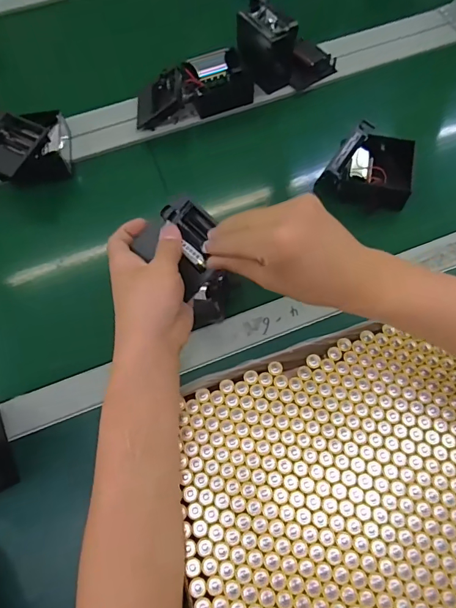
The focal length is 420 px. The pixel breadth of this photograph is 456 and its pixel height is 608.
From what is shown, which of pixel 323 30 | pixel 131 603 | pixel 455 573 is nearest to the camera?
pixel 131 603

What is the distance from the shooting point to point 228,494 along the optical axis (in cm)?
36.2

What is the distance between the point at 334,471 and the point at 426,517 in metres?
0.082

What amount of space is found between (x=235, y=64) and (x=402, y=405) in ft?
1.717

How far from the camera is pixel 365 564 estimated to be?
0.339 metres

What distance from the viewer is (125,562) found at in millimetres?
301

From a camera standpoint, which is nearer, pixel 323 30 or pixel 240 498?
pixel 240 498

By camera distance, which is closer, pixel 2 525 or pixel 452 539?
pixel 452 539

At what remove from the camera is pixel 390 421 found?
38.1 cm

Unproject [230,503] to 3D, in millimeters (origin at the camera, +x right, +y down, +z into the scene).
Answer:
(2, 171, 359)

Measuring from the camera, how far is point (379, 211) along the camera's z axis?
54.2 centimetres

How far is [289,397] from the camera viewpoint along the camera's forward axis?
39.2 centimetres

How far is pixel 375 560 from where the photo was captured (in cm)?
34.0

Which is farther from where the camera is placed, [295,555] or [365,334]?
[365,334]

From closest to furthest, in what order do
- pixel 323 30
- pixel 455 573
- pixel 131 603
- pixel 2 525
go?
pixel 131 603 < pixel 455 573 < pixel 2 525 < pixel 323 30

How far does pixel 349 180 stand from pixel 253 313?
20.7cm

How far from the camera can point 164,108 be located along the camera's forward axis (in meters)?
0.571

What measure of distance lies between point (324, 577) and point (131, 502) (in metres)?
0.170

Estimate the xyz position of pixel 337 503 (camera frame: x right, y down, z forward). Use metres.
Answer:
(0.093, 0.171, 0.357)

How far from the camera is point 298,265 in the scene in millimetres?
312

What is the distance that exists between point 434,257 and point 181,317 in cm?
32.6

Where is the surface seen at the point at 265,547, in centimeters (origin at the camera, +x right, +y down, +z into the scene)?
(3.1, 20.2, 34.6)

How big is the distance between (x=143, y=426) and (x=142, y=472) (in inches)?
1.33
